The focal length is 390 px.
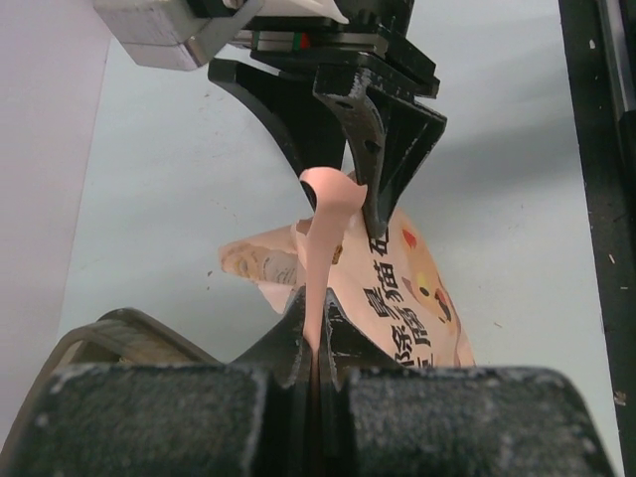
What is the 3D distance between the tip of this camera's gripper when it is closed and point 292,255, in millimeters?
75

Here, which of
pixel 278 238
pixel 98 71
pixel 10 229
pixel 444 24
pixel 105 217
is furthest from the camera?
pixel 98 71

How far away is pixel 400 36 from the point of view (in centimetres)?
16.6

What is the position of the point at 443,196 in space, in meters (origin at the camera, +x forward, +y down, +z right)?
(0.421, -0.049, 0.133)

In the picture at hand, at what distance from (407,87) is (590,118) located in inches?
12.68

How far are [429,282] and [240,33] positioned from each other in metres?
0.204

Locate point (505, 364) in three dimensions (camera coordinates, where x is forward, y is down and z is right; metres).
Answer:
(0.365, 0.116, 0.174)

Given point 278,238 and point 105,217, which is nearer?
point 278,238

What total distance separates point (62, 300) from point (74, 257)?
6.8cm

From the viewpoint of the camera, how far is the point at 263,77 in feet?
0.624

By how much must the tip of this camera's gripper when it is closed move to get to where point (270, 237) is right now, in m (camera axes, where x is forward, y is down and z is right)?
(0.085, -0.020, -0.029)

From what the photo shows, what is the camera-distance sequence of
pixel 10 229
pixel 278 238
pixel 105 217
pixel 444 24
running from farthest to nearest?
pixel 105 217, pixel 10 229, pixel 444 24, pixel 278 238

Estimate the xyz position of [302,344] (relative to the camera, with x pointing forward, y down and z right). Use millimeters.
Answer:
(91, 24, -4)

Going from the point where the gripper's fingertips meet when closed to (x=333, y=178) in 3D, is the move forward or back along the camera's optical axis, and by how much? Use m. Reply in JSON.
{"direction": "back", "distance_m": 0.033}

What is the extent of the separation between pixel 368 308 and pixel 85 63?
714 mm

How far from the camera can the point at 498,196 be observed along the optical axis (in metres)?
0.400

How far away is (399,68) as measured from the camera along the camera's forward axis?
0.560 ft

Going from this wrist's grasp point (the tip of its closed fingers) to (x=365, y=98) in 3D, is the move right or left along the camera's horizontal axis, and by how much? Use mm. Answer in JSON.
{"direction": "right", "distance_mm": 19}

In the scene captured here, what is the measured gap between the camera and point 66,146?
2.026ft

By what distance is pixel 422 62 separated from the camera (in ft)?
0.633

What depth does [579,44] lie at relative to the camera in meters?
0.412

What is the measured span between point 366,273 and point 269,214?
0.301 meters

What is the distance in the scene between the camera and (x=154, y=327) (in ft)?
1.455

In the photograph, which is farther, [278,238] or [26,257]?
[26,257]

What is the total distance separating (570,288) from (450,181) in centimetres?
15.6

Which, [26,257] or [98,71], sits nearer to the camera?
[26,257]

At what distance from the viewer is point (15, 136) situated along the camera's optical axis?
55.0 cm
